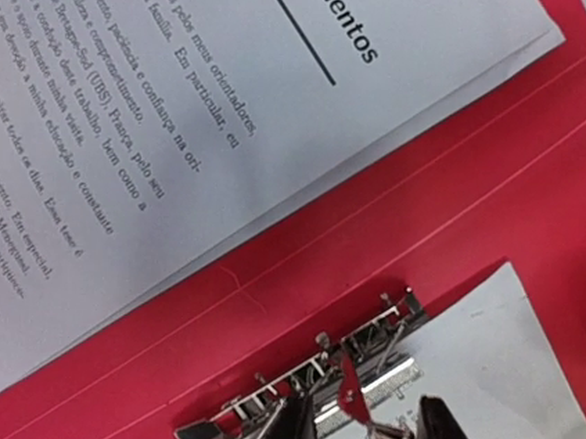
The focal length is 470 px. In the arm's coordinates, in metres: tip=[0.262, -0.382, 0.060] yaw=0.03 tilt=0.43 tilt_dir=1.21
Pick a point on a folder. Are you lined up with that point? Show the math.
Folder: at (536, 179)
Spot straight below the gripper: (338, 331)
Gap right in the image ≈ 0.068 m
Gap up in the image ≈ 0.048 m
Image right, in the arm's axes = (cos(yaw), sin(yaw)) = (cos(0.03), sin(0.03)) = (1.000, 0.030)
Image up, in the arm's axes = (-sin(yaw), cos(yaw)) = (-0.030, 1.000)
Move = gap right * image right + gap up * image up = 0.068 * (1.000, 0.030) + 0.048 * (-0.030, 1.000) = (0.067, 0.050) m
Target = tip + move = (0.262, -0.382) + (0.067, 0.050) = (0.329, -0.332) m
Distance to move = sqrt(0.067^2 + 0.050^2) = 0.084 m
Lined up (within 0.02 m)? 0.084 >= 0.02, so no
